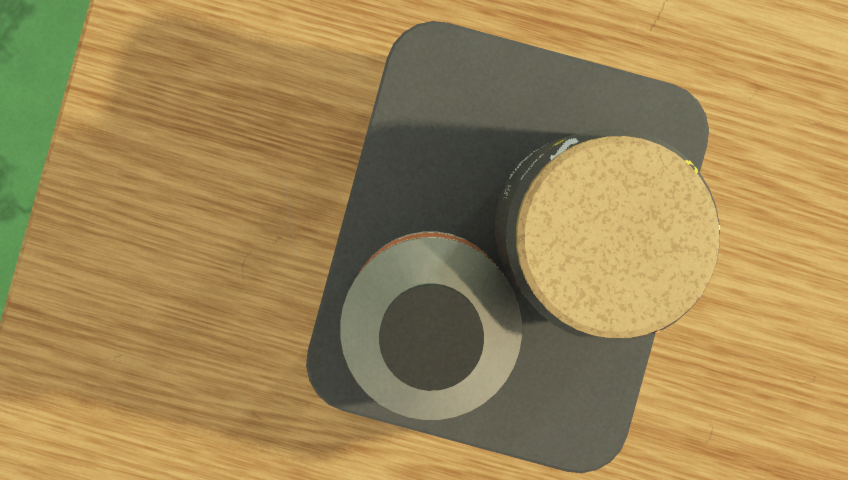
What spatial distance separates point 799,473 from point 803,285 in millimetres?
81

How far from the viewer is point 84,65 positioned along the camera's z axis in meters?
1.006

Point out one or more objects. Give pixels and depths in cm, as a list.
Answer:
- jar (608,233): 65.5 cm

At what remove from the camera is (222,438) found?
3.317 feet

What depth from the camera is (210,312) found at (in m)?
1.010

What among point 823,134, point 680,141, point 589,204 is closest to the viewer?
point 589,204

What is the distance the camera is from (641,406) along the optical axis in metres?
1.011

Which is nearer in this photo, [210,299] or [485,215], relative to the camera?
[485,215]

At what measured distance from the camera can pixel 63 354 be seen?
1.010 metres

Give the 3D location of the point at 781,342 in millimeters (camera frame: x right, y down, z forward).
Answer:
(154, 44, 1010)

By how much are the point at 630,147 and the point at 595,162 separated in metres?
0.011

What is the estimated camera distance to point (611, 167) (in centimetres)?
65.4

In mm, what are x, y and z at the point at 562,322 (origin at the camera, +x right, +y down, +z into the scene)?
(40, 24, 674)

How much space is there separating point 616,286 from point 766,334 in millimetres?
368

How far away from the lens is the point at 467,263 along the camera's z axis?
2.286 feet

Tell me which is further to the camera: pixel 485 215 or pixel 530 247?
pixel 485 215

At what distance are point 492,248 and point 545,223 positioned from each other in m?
0.135

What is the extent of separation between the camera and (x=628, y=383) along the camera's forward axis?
31.14 inches
